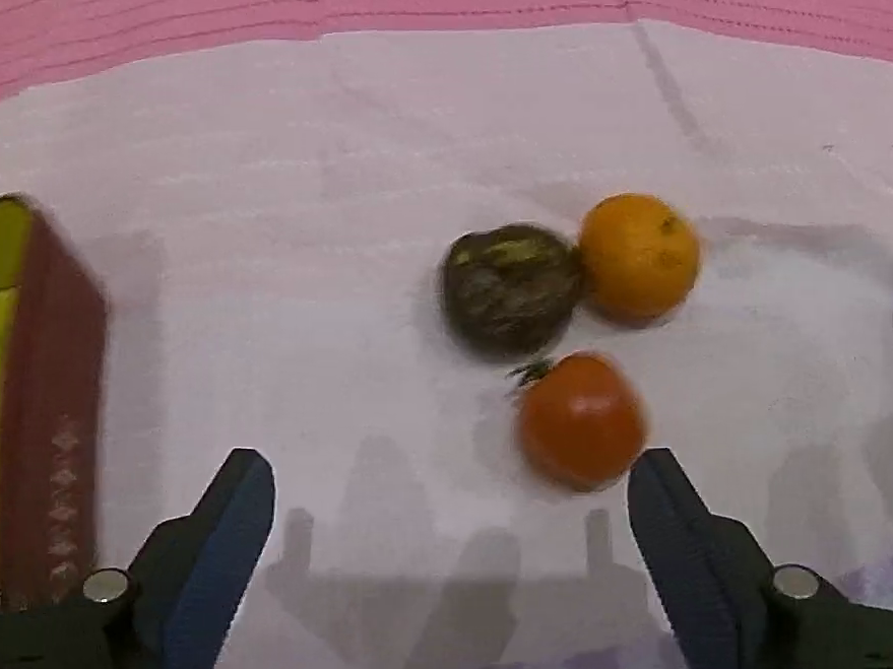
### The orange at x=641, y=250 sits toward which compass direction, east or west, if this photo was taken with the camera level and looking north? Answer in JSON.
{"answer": "east"}

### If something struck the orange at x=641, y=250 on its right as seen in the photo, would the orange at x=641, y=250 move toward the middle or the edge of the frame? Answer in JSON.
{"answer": "the middle"}

